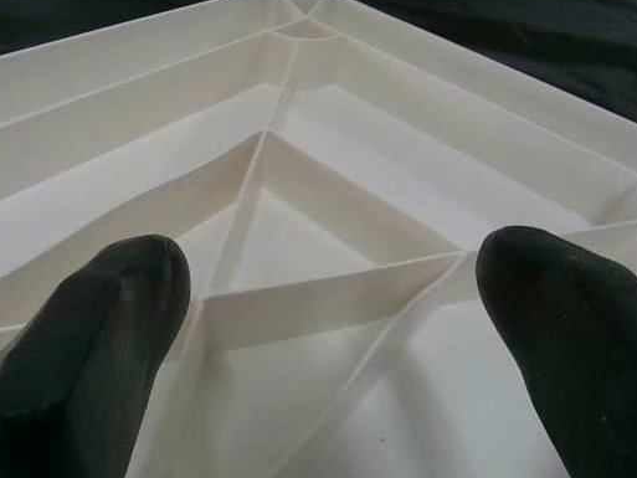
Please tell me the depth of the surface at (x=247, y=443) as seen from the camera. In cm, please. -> ~14.3 cm.
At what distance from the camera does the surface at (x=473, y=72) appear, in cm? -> ~30.8 cm.
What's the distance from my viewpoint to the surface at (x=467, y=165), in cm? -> ~27.4 cm.
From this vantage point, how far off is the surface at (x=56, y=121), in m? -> ~0.204 m.
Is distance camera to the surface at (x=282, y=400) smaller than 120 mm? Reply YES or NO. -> NO.
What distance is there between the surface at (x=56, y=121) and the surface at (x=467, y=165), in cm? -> ~20.4 cm.
